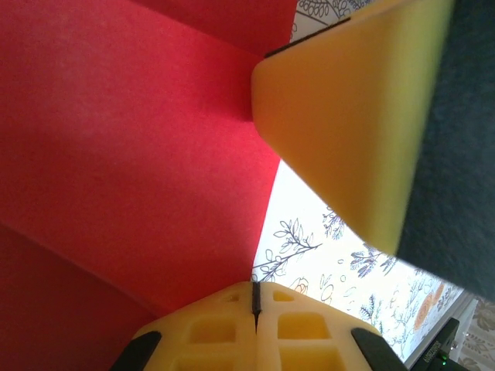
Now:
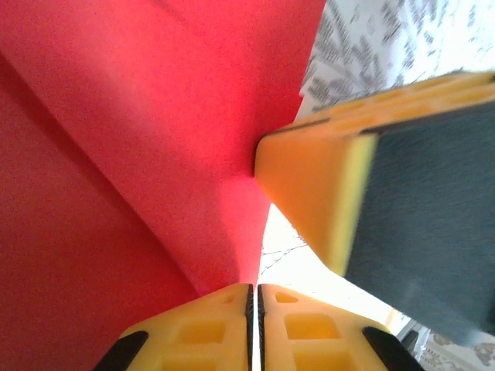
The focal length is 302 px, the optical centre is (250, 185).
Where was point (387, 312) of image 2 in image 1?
[421, 305]
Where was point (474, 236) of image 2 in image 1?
out of view
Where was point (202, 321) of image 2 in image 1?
moved
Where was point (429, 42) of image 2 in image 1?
out of view
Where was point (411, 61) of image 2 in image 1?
hidden
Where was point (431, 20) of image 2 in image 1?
out of view
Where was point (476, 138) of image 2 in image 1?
out of view
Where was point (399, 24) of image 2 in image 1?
out of view
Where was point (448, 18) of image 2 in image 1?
out of view
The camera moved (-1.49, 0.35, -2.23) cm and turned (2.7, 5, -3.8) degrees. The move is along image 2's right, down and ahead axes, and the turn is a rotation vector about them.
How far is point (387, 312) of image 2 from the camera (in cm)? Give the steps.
Same point in image 1: (421, 305)
Lens distortion: small
Without the rotation = (421, 305) rotated by (-2.7, -5, 3.8) degrees = (382, 326)
Parallax in y = 326 - 312 = 14 px
Pixels from centre = 326 - 185 = 141 px
Depth = (focal length * move down - pixels from centre * move ahead) / parallax = (302 * 0.35 - 141 * (-2.23)) / 14 = (105.7 - (-314.43)) / 14 = 420.13 / 14 = 30.0 cm
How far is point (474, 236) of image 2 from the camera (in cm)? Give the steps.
Same point in image 1: out of view, so can't triangulate
Estimated depth ≈ 5.9 cm
